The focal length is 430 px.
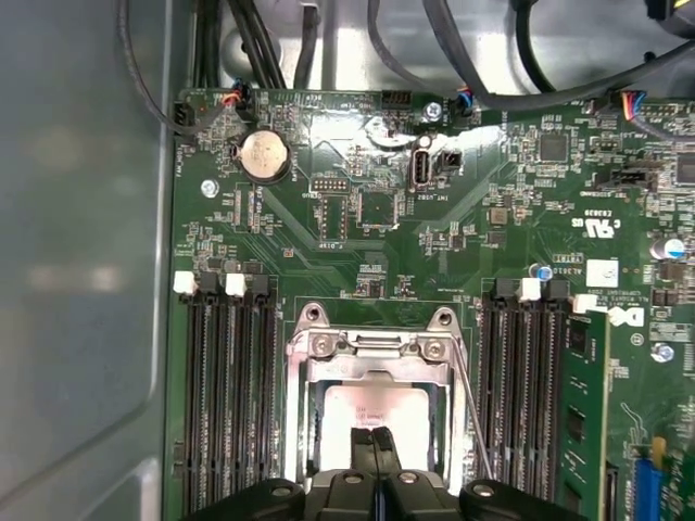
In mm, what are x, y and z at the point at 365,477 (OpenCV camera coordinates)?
(5, 55, 111)

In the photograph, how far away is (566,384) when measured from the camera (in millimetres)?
172

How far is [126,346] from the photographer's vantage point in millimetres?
157

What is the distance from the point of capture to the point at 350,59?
0.198 metres

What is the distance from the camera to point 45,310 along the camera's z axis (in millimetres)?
115

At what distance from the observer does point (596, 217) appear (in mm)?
181

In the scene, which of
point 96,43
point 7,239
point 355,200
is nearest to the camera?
point 7,239

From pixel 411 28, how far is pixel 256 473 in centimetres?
21.0

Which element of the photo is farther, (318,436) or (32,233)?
(318,436)

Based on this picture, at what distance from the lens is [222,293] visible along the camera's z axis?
0.175 m

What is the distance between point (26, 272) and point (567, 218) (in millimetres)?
191

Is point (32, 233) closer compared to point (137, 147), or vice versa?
point (32, 233)

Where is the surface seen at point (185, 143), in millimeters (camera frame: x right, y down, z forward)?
(-70, -53, 185)

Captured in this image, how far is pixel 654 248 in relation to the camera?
17.9 centimetres

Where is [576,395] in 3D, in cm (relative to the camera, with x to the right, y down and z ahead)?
(8.8, 5.0, 16.5)

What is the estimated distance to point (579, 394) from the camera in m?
0.162

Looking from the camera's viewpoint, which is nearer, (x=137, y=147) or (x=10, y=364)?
(x=10, y=364)

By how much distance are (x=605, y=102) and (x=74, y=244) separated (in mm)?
207

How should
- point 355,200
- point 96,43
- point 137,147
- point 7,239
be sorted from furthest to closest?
point 355,200 → point 137,147 → point 96,43 → point 7,239

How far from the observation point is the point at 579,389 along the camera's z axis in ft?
0.533

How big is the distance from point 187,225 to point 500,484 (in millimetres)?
152

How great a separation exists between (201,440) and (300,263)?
8.7cm

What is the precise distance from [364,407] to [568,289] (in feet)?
0.305
